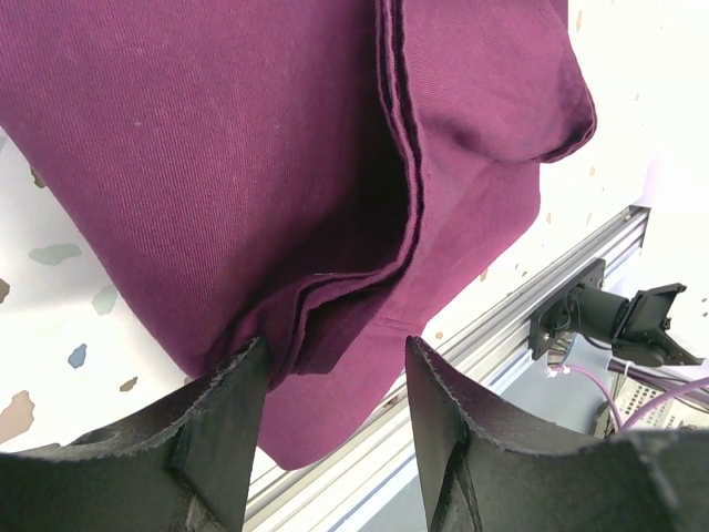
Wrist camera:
[request] What's the camera's distance to point (584, 287) (cm)? No need to be exact. Just the number.
[reply] 56
[request] Identify whichever of point (598, 490) and point (317, 34) lies farther from the camera.
[reply] point (317, 34)
[request] Say the depth of point (30, 376). In cm, please. No need to be exact. Just the number.
[reply] 17
[request] How much distance separates the camera from point (71, 30) (cm)? No need to be exact. Just the number.
[reply] 10
[request] Find the depth of point (423, 17). In cm, please. No need to be exact. Just the number.
[reply] 15
